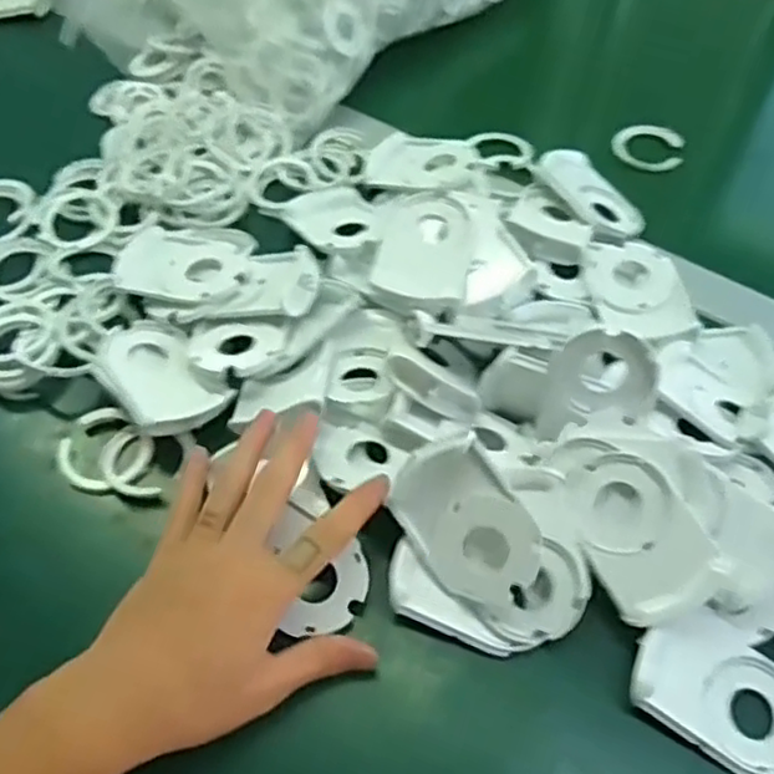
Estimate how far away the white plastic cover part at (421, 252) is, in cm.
52.4
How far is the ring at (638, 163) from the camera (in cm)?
64.9
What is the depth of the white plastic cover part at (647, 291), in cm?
52.3
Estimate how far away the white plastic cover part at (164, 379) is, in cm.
47.1
